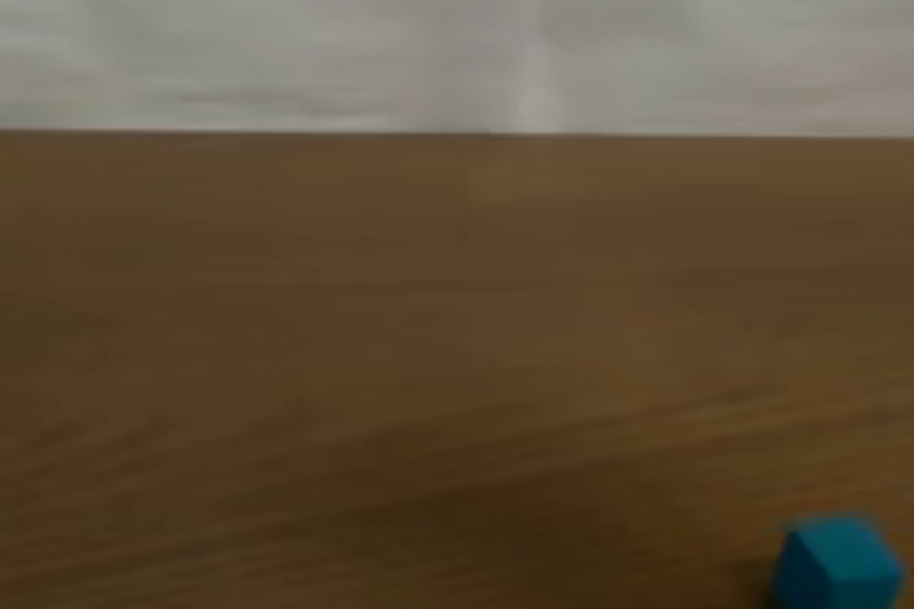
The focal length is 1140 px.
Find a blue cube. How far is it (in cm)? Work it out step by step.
Pixel: (838, 579)
Edge pixels: (775, 579), (901, 579)
Size in the image = 901 − 775 = 126 px
Actual size ≈ 3.6 cm
Depth = focal length × actual size / size in the image = 1140 × 3.6 / 126 = 32.6 cm
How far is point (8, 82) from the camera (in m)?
0.609
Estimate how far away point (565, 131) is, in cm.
69.6
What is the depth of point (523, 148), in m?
0.672
